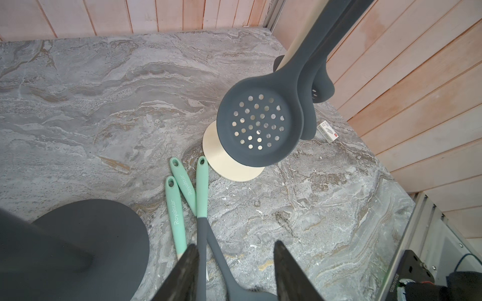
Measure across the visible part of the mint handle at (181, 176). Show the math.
True size ~ 9.1 cm
Endpoints: (172, 157), (196, 207)
Apparent size = sqrt((196 - 172)**2 + (207 - 157)**2) = 55 px
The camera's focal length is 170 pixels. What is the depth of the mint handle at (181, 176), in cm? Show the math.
Distance from the camera = focal length * true size / apparent size = 170 * 9.1 / 55 = 28.1 cm
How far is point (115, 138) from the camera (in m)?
0.28
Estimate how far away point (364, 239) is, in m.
0.35
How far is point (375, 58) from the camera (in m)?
0.47
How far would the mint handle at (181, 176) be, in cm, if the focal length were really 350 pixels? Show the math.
Distance from the camera = focal length * true size / apparent size = 350 * 9.1 / 55 = 57.9 cm
